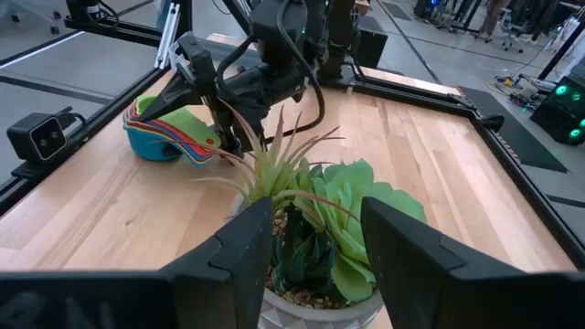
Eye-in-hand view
How deep is the plant pot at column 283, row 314 relative to the fingertips, in the gripper's pointing direction? Round it.
0.03 m
To aim at the plant pot, where should the TCP go, across and up or down? Round it.
left 0.02 m; down 0.08 m
